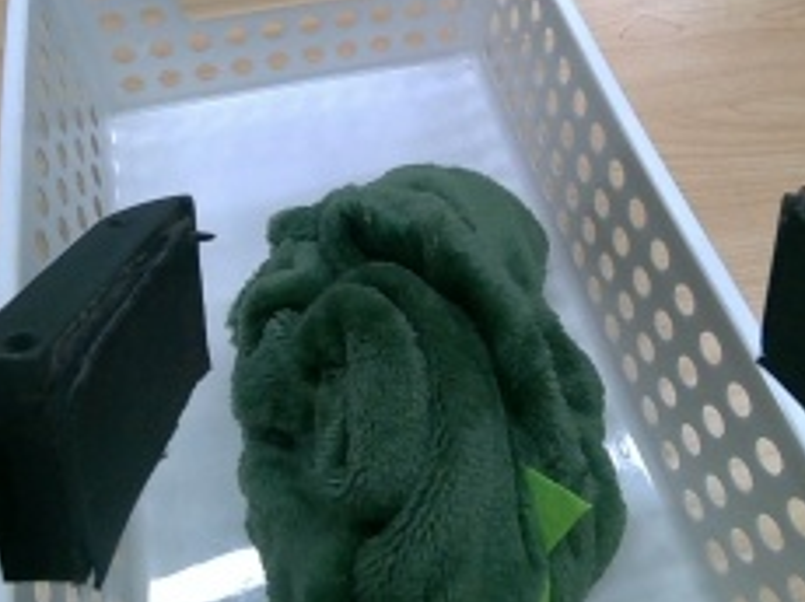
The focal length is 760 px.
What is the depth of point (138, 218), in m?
0.090
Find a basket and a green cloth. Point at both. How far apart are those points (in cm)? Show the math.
Basket: at (253, 106), depth: about 30.4 cm
Green cloth: at (418, 386), depth: about 14.7 cm
Offset across the image: about 9.6 cm
Depth offset = 30.4 - 14.7 = 15.7 cm
Distance = sqrt(offset across the image^2 + depth offset^2) = sqrt(9.6^2 + 15.7^2) = 18.4 cm
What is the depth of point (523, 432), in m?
0.167
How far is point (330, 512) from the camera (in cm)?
15.1
